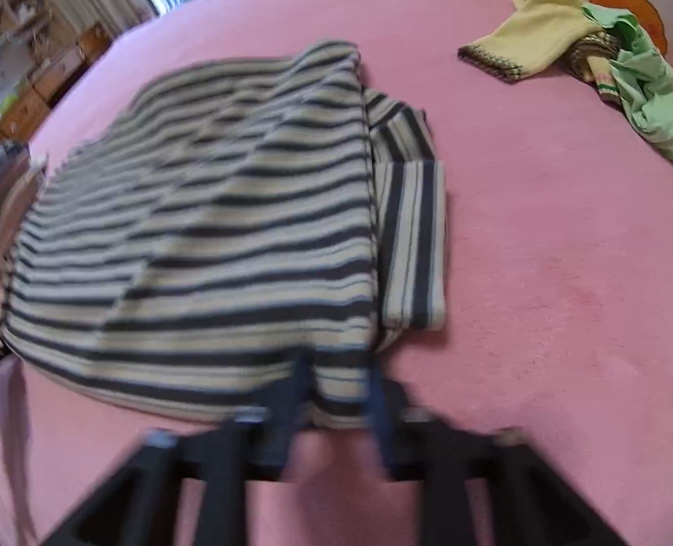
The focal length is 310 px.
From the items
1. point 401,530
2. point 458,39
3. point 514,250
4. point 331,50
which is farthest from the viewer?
point 458,39

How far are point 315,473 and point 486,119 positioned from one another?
0.240m

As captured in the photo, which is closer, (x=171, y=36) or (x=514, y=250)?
(x=514, y=250)

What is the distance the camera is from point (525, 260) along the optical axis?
5.49 inches

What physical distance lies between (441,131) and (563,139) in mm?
99

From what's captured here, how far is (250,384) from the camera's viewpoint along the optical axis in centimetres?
13.3

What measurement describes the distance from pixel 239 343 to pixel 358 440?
2.78 inches

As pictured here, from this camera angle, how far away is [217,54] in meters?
0.307

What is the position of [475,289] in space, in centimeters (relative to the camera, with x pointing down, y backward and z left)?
(0.8, -13.9, -6.8)

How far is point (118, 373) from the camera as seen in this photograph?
145 millimetres

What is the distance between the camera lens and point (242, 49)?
0.970ft

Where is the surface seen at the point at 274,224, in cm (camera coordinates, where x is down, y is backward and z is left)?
(-2.6, -16.0, 3.3)

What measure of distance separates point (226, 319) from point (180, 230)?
2.54 inches

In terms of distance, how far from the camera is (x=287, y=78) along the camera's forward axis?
21.5 cm

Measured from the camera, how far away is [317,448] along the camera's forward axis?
12.0cm

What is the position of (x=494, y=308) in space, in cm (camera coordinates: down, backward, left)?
(1.7, -13.4, -7.6)

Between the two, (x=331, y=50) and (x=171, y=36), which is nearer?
(x=331, y=50)

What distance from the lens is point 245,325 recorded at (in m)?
0.138

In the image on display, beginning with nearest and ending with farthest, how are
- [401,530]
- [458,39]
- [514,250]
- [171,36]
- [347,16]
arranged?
[401,530] < [514,250] < [458,39] < [347,16] < [171,36]

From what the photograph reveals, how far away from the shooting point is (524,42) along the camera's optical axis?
0.664 feet

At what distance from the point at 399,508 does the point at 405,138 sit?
0.190m

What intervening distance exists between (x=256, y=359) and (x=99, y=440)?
0.136 metres
